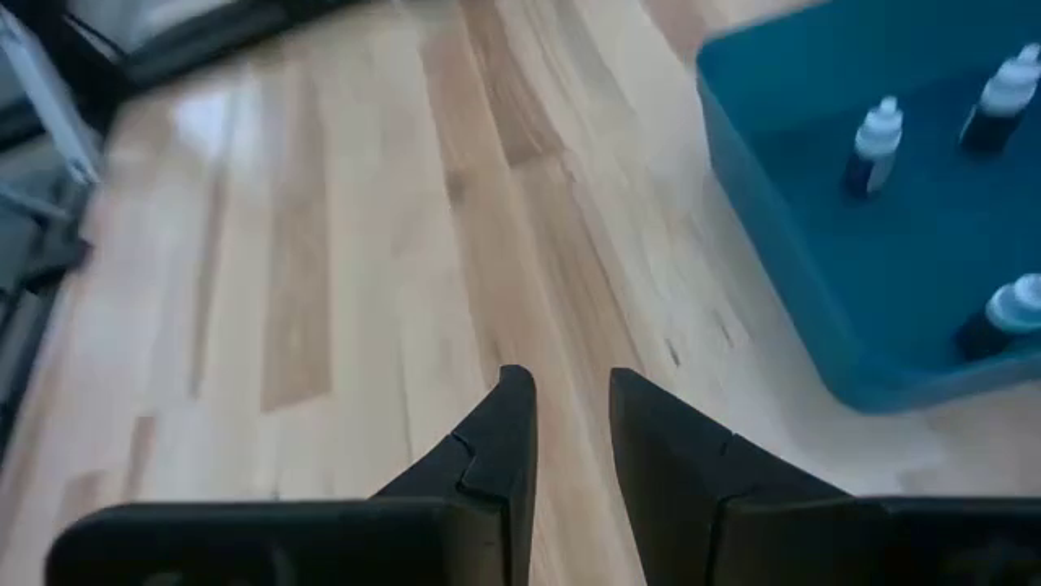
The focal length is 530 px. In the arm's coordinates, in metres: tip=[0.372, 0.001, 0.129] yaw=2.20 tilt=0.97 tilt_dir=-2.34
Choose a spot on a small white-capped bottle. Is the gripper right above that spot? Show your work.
Small white-capped bottle: at (1006, 319)
Going straight down, the gripper lands at: (629, 518)
Offset right in the picture ≈ 0.149 m
Offset up in the picture ≈ 0.056 m
Picture right, in the arm's axes = (cos(yaw), sin(yaw)) = (cos(2.20), sin(2.20)) = (-0.589, 0.808)
Picture up, in the arm's axes = (-sin(yaw), cos(yaw)) = (-0.808, -0.589)
Move = offset right · picture right + offset up · picture up = 0.149 · (-0.589, 0.808) + 0.056 · (-0.808, -0.589) = (-0.133, 0.087) m
Goal = tip + move = (0.372, 0.001) + (-0.133, 0.087) = (0.239, 0.088) m
Distance to move = √((-0.133)² + 0.087²) = 0.159 m
Lined up (within 0.02 m)? 0.159 ≥ 0.02, so no
